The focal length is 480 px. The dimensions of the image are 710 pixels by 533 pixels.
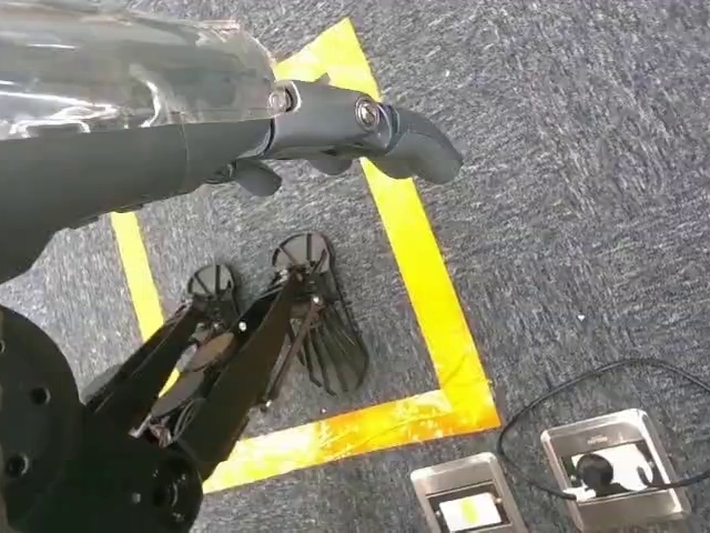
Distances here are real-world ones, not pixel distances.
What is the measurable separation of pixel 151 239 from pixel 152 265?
0.157 ft

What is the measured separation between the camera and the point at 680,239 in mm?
502

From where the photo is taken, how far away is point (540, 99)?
0.562 m

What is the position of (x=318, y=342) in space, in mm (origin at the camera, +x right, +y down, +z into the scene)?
(-53, 110, 684)

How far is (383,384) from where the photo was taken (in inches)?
25.56

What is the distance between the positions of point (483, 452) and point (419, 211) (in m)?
0.312

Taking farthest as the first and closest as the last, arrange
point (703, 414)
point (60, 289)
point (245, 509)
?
point (60, 289) > point (245, 509) > point (703, 414)

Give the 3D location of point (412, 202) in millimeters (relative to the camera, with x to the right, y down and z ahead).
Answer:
(75, -84, 629)

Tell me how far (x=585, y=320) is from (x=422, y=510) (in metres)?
0.320

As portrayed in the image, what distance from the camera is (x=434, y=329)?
616mm

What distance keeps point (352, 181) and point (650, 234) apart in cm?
36.8

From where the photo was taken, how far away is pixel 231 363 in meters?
0.429

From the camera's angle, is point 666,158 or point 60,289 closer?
point 666,158

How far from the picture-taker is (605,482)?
52.4 centimetres

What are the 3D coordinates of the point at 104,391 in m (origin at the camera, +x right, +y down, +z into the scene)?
(-0.268, 0.134, 0.499)

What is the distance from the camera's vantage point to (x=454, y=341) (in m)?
0.606

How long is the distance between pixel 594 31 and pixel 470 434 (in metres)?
0.495

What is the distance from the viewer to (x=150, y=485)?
0.307 metres

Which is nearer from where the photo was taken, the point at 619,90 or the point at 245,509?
the point at 619,90

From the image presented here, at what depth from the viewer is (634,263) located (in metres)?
0.519

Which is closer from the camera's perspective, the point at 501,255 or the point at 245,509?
the point at 501,255

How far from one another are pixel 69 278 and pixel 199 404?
0.727 metres

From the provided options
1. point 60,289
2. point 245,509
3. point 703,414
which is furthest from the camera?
point 60,289
